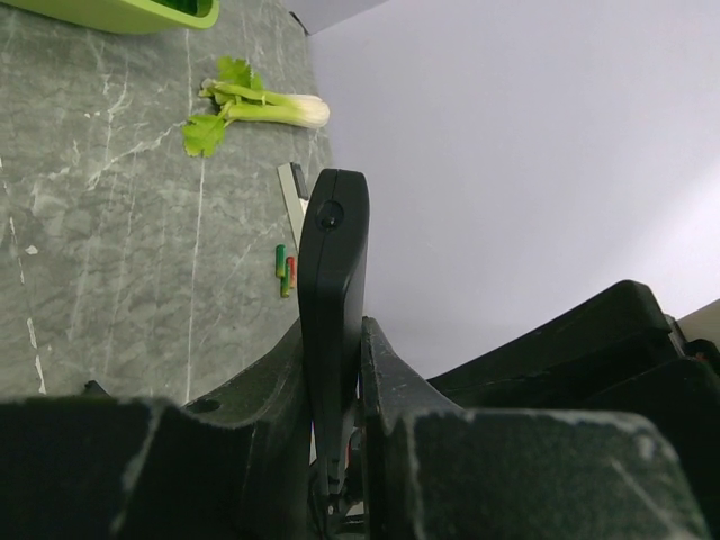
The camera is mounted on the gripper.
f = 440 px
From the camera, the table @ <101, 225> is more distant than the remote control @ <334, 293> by 23.9 cm.
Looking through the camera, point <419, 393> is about 8.4 cm away.
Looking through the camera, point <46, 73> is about 30.5 cm away.
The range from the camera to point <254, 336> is 46.7 cm.
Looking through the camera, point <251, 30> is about 62.6 cm away.
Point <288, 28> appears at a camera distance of 76.4 cm.
